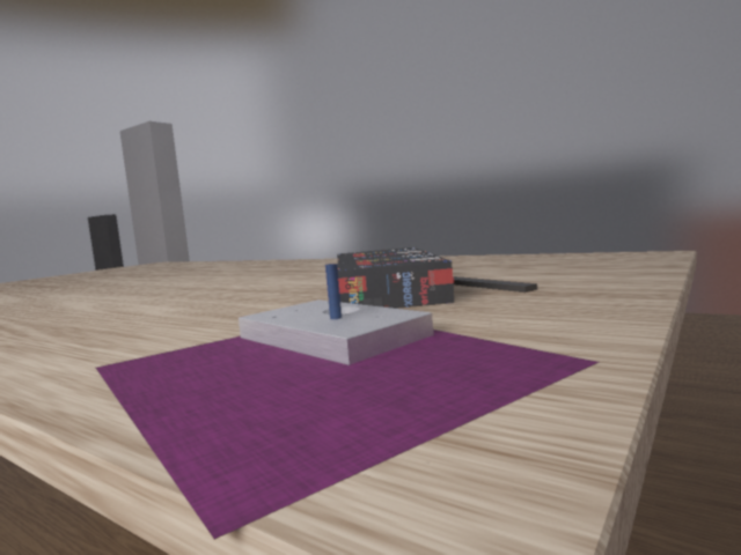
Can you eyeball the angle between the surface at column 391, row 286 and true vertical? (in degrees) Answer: About 0°
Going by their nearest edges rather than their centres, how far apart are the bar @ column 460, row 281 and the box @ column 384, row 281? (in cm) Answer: About 1.1 cm
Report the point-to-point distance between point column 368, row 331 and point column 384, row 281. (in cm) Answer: About 17.5 cm
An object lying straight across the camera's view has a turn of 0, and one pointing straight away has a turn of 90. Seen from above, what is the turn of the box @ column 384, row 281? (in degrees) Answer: About 86°
